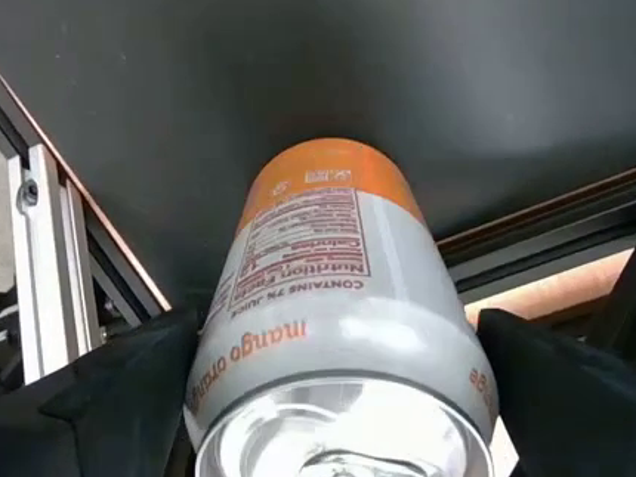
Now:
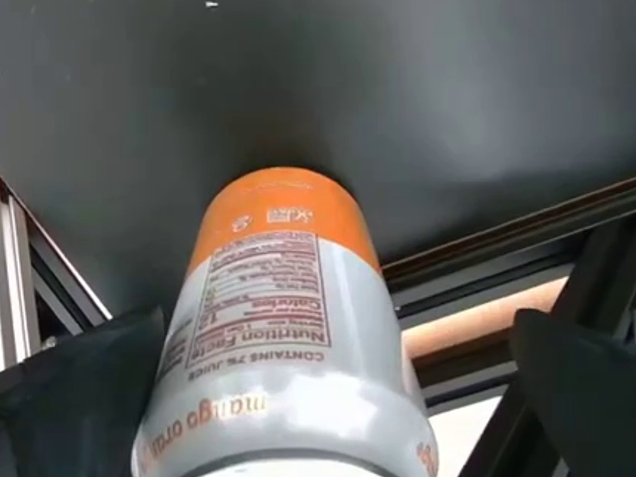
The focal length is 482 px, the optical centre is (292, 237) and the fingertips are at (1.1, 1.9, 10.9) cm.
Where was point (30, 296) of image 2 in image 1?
[88, 280]
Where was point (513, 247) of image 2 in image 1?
[574, 218]
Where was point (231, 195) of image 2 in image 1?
[272, 168]
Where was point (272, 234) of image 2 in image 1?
[311, 191]
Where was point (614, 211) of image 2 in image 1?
out of view
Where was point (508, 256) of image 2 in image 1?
[568, 227]
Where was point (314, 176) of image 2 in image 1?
[351, 143]
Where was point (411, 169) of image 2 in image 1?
[453, 143]
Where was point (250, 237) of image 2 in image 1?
[289, 196]
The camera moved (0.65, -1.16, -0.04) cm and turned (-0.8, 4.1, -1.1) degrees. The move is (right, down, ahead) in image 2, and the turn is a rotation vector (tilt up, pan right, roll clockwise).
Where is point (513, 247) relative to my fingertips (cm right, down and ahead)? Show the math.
In image 1: (574, 218)
Lens distortion: small
With the camera's turn undone = (574, 218) rotated by (0.8, -4.1, 1.1) degrees = (530, 217)
Shift in y = 217 − 247 = -30 px
Pixels from centre = 217 − 237 = -20 px
Depth = (focal length × move down − pixels from centre × move ahead) / shift = (482 × (-1.16) − (-20) × (-0.04)) / (-30) = (-559.12 − 0.8) / (-30) = -559.92 / (-30) = 18.7 cm
Right of the camera = (x − centre x) × depth / focal length = (513 − 292) × 18.7 / 482 = 8.6 cm
Down from the camera = (y − centre y) × depth / focal length = (247 − 237) × 18.7 / 482 = 0.4 cm
Offset = (right, down, depth) − fingertips = (8.6, 0.4, 18.7) − (1.1, 1.9, 10.9) = (7.5, -1.5, 7.8) cm
If I closed now, would that point be between the fingertips? no
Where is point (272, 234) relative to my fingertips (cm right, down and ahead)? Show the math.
In image 1: (311, 191)
Lens distortion: small
With the camera's turn undone = (311, 191) rotated by (0.8, -4.1, 1.1) degrees = (277, 184)
Shift in y = 184 − 234 = -50 px
Pixels from centre = 184 − 237 = -53 px
Depth = (focal length × move down − pixels from centre × move ahead) / shift = (482 × (-1.16) − (-53) × (-0.04)) / (-50) = (-559.12 − 2.12) / (-50) = -561.24 / (-50) = 11.2 cm
Right of the camera = (x − centre x) × depth / focal length = (272 − 292) × 11.2 / 482 = -0.5 cm
Down from the camera = (y − centre y) × depth / focal length = (234 − 237) × 11.2 / 482 = -0.1 cm
Offset = (right, down, depth) − fingertips = (-0.5, -0.1, 11.2) − (1.1, 1.9, 10.9) = (-1.6, -2.0, 0.3) cm
If I closed now, would that point be between the fingertips? maybe
